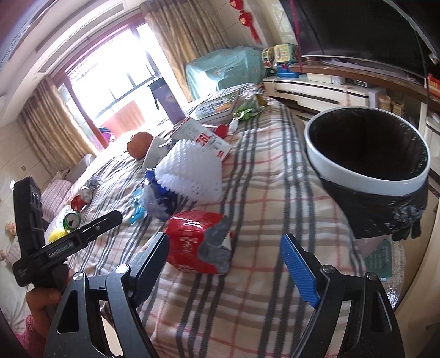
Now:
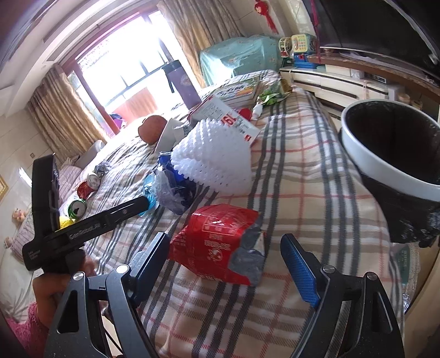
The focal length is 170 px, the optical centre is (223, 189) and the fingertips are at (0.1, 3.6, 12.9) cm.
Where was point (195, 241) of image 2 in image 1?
[173, 238]
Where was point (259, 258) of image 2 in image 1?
[226, 253]
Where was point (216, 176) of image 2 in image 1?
[192, 188]
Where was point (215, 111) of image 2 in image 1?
[192, 130]
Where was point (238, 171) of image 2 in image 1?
[209, 183]
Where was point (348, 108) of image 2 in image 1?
[315, 118]
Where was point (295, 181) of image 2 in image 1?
[260, 189]
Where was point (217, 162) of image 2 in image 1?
[192, 176]
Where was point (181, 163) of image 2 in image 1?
[163, 178]
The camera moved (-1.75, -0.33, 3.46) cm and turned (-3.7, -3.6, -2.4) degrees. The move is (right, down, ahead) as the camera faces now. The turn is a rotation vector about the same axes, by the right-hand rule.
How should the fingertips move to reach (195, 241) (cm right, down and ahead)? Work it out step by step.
Match in image 1: (173, 238)
Lens distortion: small
Without the rotation = (173, 238) rotated by (3.7, 3.6, 2.4) degrees = (183, 224)
Parallax in y = 224 − 241 = -17 px
Pixels from centre = 224 − 189 = 35 px
Depth = (focal length × move down − pixels from centre × move ahead) ÷ parallax = (170 × (-0.33) − 35 × 3.46) ÷ (-17) = (-56.1 − 121.1) ÷ (-17) = -177.2 ÷ (-17) = 10.4 cm
Right of the camera = (x − centre x) × depth ÷ focal length = (195 − 223) × 10.4 ÷ 170 = -1.7 cm
Down from the camera = (y − centre y) × depth ÷ focal length = (241 − 189) × 10.4 ÷ 170 = 3.2 cm
Offset = (right, down, depth) − fingertips = (-1.7, 3.2, 10.4) − (0.1, 3.6, 12.9) = (-1.8, -0.4, -2.5) cm
If I closed now, would that point be between the fingertips? yes
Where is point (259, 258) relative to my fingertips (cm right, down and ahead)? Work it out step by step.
Match in image 1: (226, 253)
Lens distortion: too large to triangulate
Depth by eye ≈ 11.1 cm
Right of the camera ≈ 2.5 cm
Down from the camera ≈ 4.9 cm
Offset = (right, down, depth) − fingertips = (2.5, 4.9, 11.1) − (0.1, 3.6, 12.9) = (2.4, 1.3, -1.8) cm
If I closed now, would that point be between the fingertips? maybe
